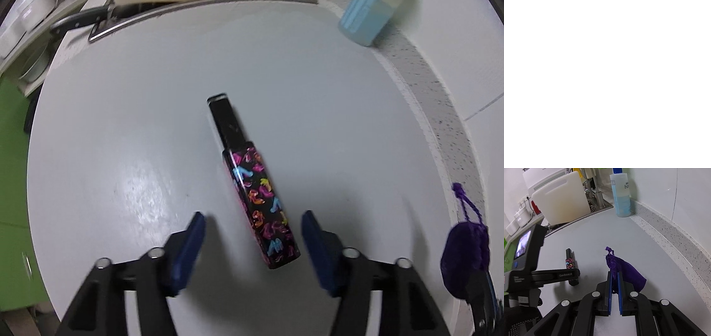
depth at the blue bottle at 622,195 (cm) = 31.4
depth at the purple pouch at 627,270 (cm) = 13.7
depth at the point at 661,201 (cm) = 22.7
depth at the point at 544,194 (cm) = 32.7
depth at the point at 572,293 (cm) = 22.5
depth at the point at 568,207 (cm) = 43.7
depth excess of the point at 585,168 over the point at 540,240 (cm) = 37.0
